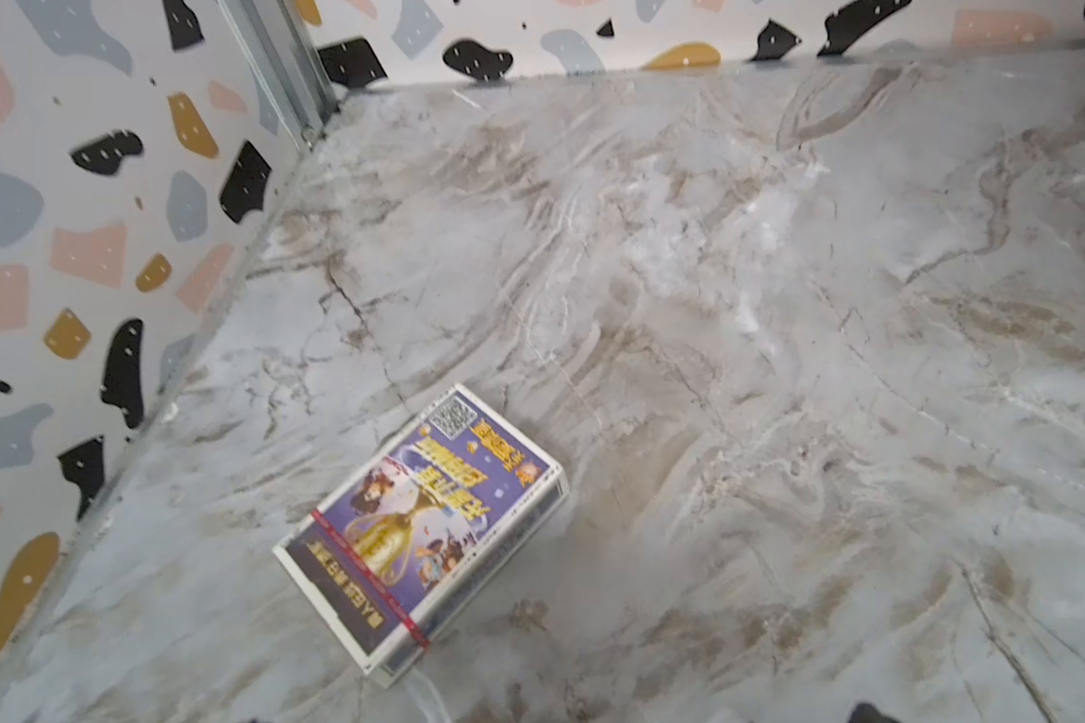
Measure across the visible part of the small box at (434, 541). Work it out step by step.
True span: about 6.0 cm
Edges: (361, 469), (480, 587)
Span in pixels = sqrt((480 - 361)^2 + (587 - 469)^2) = 168 px
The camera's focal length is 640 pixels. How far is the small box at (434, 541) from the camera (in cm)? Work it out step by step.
Depth = focal length * true span / span in pixels = 640 * 6.0 / 168 = 22.9 cm
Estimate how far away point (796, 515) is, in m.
0.218
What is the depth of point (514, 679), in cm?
20.0
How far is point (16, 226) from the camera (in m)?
0.304
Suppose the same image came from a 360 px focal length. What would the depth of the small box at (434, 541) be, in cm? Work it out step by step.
Depth = focal length * true span / span in pixels = 360 * 6.0 / 168 = 12.9 cm
